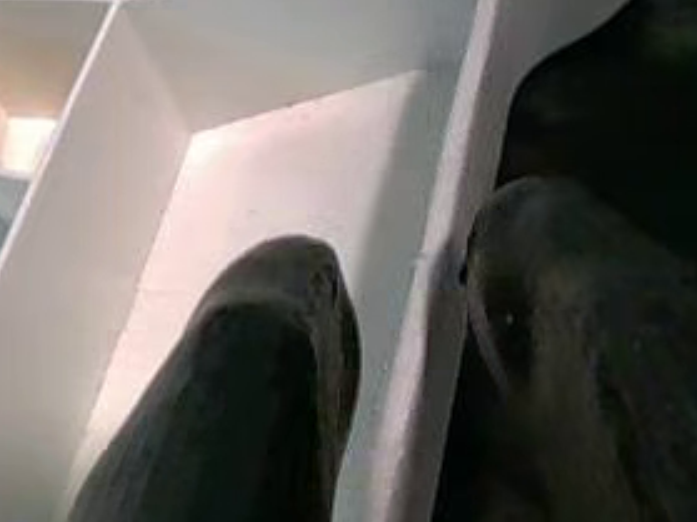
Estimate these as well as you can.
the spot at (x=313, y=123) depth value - 166 millimeters
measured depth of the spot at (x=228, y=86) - 166 millimeters
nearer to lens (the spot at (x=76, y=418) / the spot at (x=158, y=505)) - the spot at (x=158, y=505)
